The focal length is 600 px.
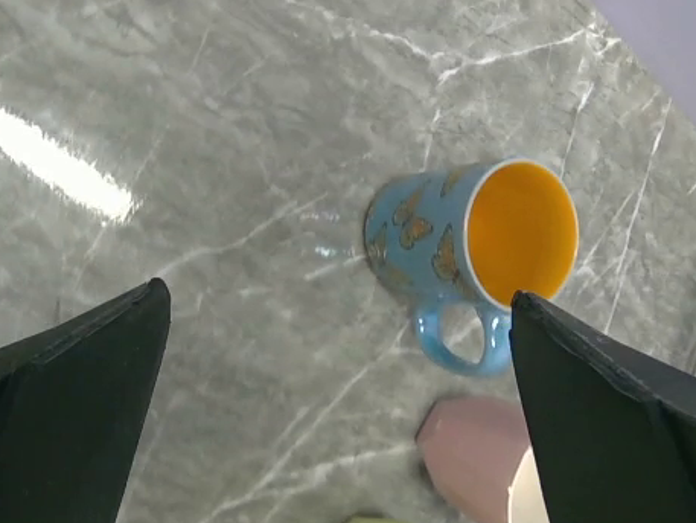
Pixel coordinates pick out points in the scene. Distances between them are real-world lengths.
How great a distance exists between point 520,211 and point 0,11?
0.31 meters

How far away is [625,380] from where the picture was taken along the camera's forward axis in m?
0.09

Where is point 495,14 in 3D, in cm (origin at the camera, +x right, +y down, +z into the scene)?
(11.6, -19.3, 45.3)

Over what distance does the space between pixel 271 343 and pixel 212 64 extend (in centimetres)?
17.8

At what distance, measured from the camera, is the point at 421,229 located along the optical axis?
13.81 inches

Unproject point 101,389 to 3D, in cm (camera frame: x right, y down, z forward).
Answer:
(-4.7, 2.4, 11.5)

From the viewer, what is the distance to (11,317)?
1.051 ft

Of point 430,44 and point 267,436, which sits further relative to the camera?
point 430,44

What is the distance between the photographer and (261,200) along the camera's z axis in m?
0.38

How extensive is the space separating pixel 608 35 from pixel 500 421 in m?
0.35

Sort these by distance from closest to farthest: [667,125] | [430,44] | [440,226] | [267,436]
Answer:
[440,226] → [267,436] → [430,44] → [667,125]

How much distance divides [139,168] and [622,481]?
1.033ft

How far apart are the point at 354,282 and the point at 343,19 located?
0.18 m

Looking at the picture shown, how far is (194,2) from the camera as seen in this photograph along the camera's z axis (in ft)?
1.16

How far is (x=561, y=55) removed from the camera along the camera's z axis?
48.6 cm

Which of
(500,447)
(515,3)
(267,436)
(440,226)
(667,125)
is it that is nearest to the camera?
(440,226)

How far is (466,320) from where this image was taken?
45.4cm

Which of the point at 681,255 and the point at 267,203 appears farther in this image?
the point at 681,255

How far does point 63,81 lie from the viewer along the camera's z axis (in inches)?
12.76

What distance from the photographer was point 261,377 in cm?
38.4

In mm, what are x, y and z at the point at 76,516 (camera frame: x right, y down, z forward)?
(-47, 44, 107)

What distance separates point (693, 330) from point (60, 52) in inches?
23.16

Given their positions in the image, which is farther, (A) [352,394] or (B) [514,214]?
(A) [352,394]
